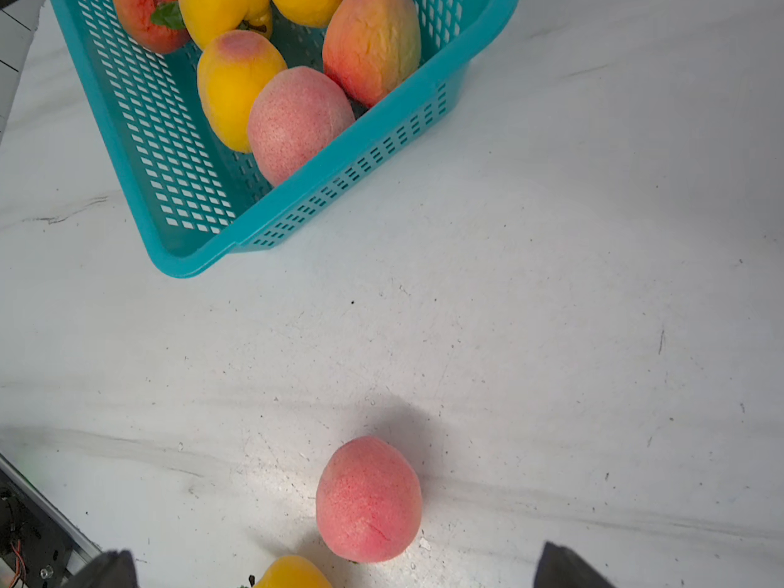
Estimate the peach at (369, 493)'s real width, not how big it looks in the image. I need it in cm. 6.7
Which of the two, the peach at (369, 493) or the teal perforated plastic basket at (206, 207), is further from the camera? teal perforated plastic basket
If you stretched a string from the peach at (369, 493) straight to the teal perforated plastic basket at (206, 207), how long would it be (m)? 0.244
